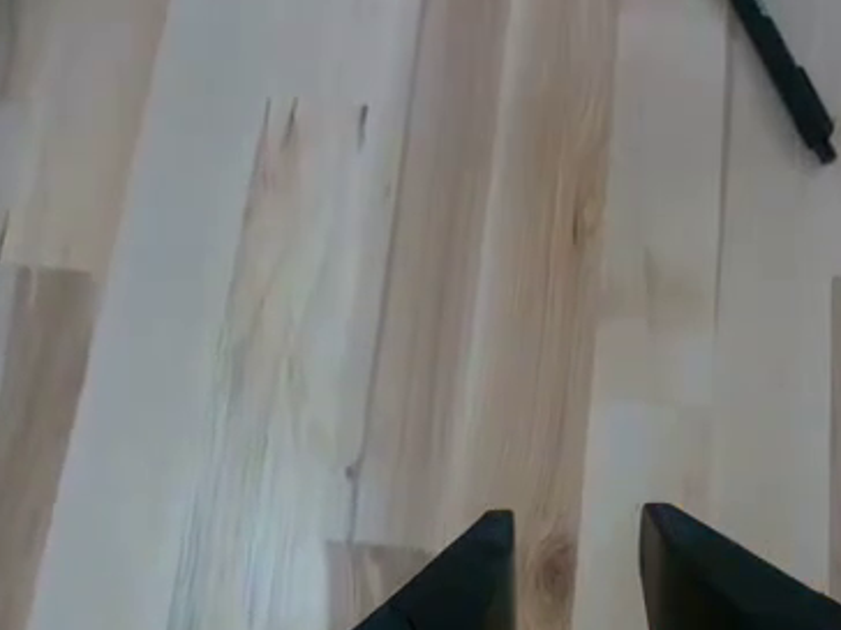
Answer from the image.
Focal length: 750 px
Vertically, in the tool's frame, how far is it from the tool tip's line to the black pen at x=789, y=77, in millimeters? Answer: up 78 mm
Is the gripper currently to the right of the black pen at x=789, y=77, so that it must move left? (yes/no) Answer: no
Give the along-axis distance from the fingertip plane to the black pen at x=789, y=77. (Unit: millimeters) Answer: 220 mm
